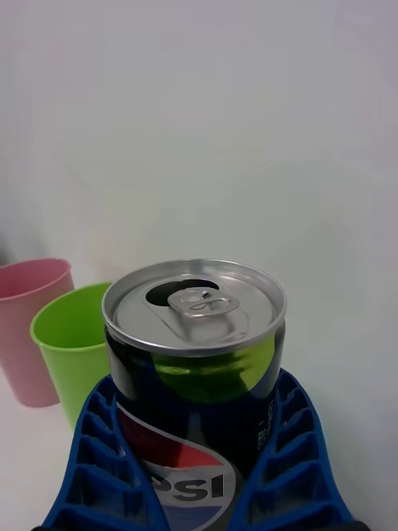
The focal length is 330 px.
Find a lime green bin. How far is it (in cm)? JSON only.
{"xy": [70, 336], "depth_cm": 47.4}
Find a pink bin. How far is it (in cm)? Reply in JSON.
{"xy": [12, 334], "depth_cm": 49.9}
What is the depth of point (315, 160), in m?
0.267
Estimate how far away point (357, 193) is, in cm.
25.1
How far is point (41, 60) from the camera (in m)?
0.546
